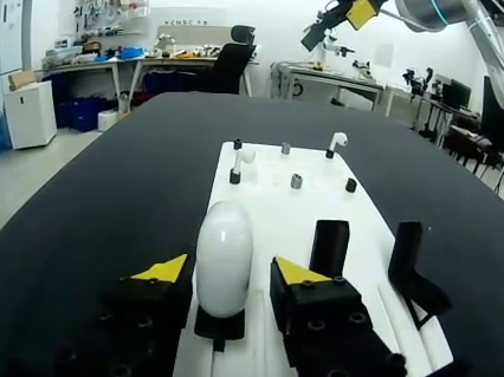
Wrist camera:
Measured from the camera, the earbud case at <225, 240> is 93 mm away.
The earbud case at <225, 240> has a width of 22 mm.
